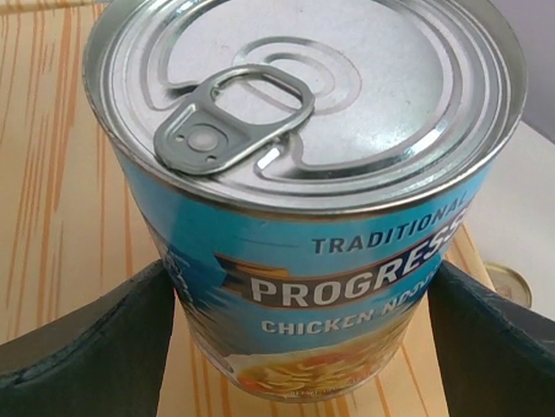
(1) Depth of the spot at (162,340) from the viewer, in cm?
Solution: 13.0 centimetres, roughly.
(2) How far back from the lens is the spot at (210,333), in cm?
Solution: Close to 12.2 centimetres.
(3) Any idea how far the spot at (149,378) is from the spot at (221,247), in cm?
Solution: I get 5.4 centimetres.
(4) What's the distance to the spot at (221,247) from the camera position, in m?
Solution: 0.084 metres from the camera.
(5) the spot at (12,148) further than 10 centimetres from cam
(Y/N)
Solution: Y
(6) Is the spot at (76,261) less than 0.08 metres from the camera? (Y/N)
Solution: N
